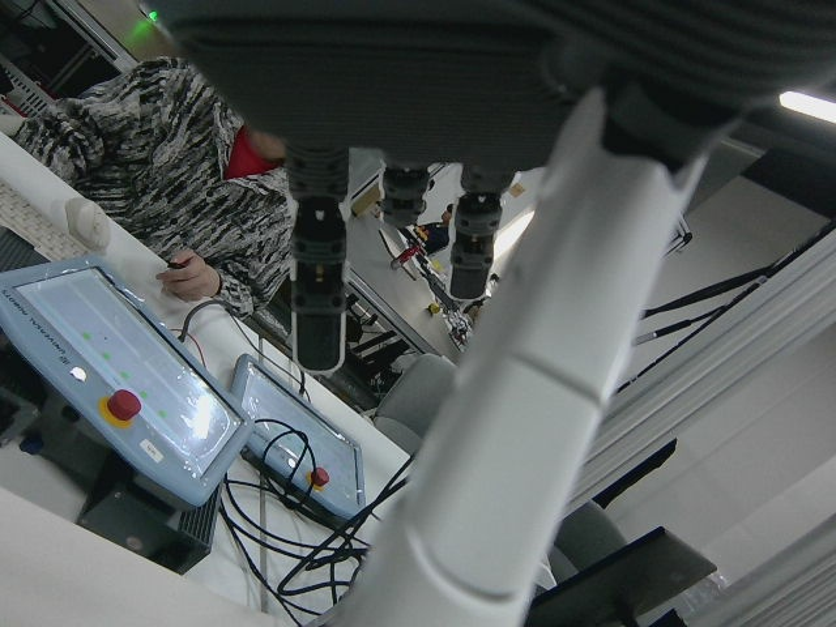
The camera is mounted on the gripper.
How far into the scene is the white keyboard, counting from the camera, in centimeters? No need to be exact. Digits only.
81
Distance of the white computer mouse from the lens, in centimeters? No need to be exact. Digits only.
94
